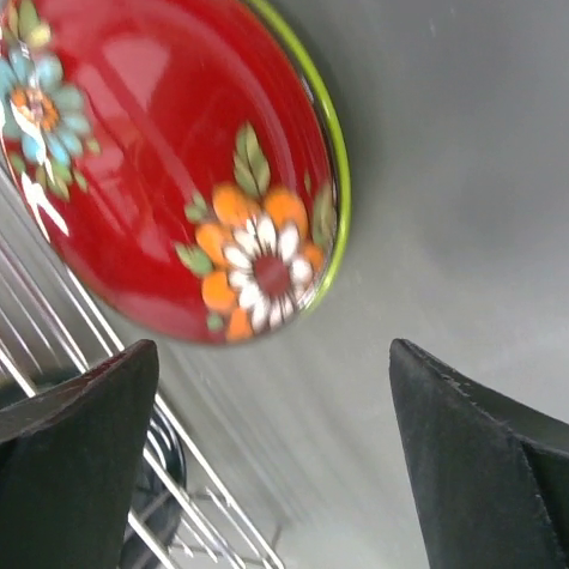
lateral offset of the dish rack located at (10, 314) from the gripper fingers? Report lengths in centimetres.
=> Approximately 20.8 centimetres to the left.
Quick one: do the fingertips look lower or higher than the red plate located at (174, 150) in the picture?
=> In the picture, the fingertips appear lower than the red plate located at (174, 150).
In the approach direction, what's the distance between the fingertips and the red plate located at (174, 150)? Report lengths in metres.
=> Close to 0.079 metres.
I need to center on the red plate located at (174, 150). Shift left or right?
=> The answer is left.
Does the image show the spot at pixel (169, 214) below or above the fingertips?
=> In the image, the spot at pixel (169, 214) is above the fingertips.
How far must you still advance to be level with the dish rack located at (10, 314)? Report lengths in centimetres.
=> I'd say 13.4 centimetres.
